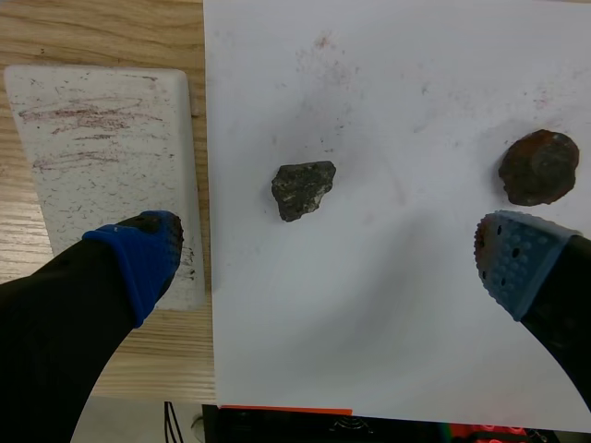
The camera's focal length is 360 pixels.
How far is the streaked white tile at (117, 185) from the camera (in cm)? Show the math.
Physical size ≈ 6.1 cm
Endpoints: (37, 193), (196, 179)
Apparent size = √((196 − 37)² + (193 − 179)²) = 160 px
Depth = focal length × physical size / apparent size = 360 × 6.1 / 160 = 13.7 cm
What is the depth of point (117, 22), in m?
0.124
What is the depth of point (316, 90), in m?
0.132
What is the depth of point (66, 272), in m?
0.071
